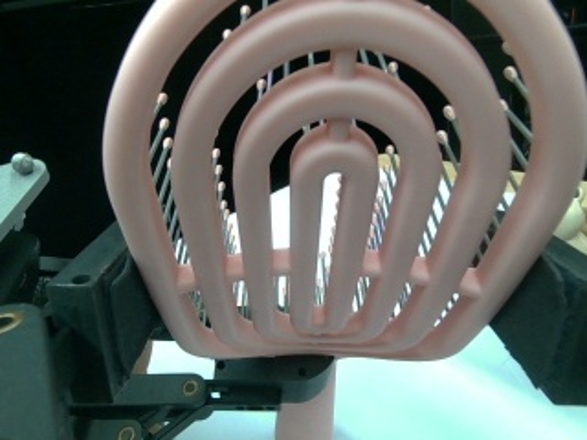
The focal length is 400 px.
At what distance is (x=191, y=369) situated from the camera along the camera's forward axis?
0.288 m

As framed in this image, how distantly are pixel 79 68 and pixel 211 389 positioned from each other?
956 millimetres

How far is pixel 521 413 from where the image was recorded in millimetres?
215

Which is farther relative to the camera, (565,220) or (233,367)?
(565,220)

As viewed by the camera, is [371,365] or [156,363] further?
[156,363]

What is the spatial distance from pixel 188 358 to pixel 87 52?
2.765 feet

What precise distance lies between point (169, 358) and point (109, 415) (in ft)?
0.614

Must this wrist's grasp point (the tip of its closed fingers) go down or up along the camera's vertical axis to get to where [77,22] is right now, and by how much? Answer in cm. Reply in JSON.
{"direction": "up", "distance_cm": 43.7}

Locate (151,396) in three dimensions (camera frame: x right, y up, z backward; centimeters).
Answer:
(-4.6, -5.7, -12.7)

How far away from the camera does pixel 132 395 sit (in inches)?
5.01

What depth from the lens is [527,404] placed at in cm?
21.9

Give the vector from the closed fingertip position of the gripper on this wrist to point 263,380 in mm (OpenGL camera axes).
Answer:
(-16, -44, -13)

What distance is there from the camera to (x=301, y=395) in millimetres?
133

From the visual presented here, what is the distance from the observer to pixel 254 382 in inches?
4.96

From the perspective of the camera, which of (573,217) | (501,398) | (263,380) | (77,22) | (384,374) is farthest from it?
(77,22)

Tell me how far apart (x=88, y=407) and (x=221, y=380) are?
4.1 cm

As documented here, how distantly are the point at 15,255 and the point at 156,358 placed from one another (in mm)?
201

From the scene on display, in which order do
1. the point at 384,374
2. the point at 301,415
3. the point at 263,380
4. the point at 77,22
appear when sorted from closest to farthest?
1. the point at 263,380
2. the point at 301,415
3. the point at 384,374
4. the point at 77,22

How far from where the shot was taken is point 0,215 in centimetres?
11.4

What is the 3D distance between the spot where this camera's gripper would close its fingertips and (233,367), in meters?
0.051

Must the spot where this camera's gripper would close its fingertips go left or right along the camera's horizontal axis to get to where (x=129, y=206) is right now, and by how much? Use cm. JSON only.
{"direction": "left", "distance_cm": 3.5}

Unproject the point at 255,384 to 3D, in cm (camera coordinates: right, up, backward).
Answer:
(-1.2, -5.2, -12.7)

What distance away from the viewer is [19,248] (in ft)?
0.426

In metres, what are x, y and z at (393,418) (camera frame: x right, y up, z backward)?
(0.057, -0.113, -0.226)

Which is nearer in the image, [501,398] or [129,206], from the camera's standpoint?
[129,206]

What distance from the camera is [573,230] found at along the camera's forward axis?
0.201m

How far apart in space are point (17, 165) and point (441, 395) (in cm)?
23.8
